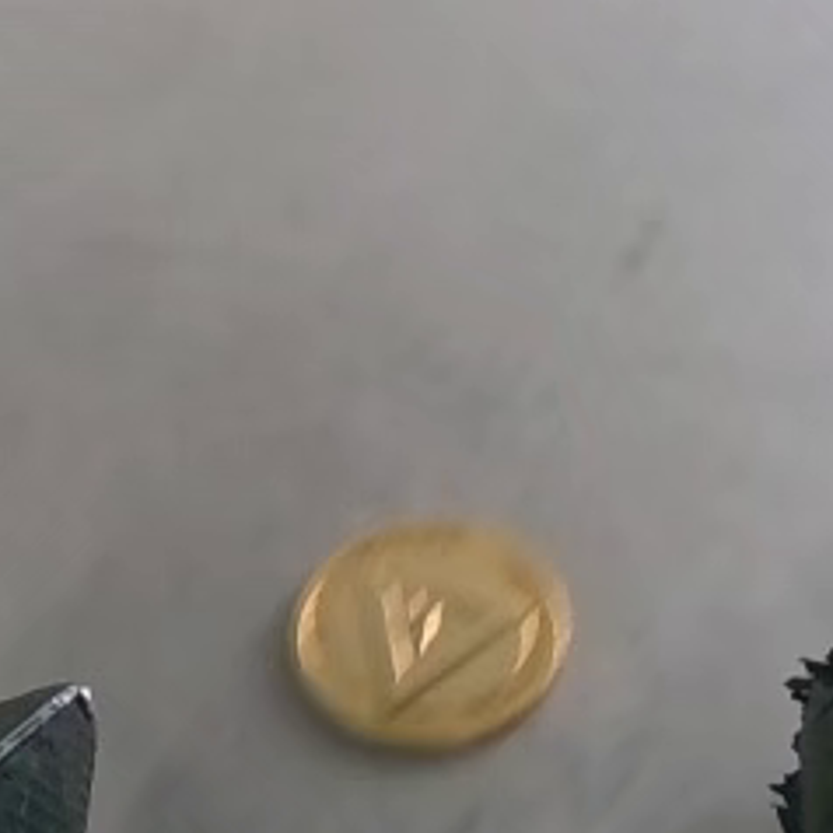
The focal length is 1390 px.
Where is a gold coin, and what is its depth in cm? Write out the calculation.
Position in the image: (435, 628)
Opposite edges: (292, 637), (568, 637)
Size in the image = 568 - 292 = 276 px
Actual size ≈ 2.4 cm
Depth = focal length × actual size / size in the image = 1390 × 2.4 / 276 = 12.1 cm
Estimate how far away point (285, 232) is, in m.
0.152
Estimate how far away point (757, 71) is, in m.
0.163
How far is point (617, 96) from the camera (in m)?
0.161
